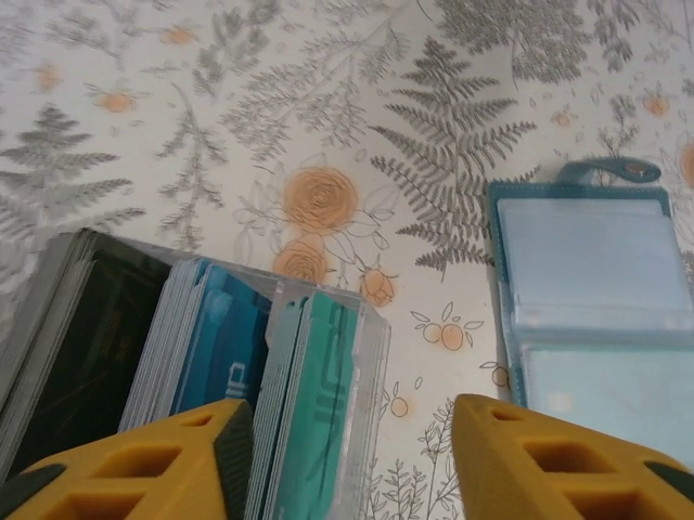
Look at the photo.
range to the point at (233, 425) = 8.1 centimetres
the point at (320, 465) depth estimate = 15.5 centimetres
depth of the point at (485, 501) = 7.4 centimetres
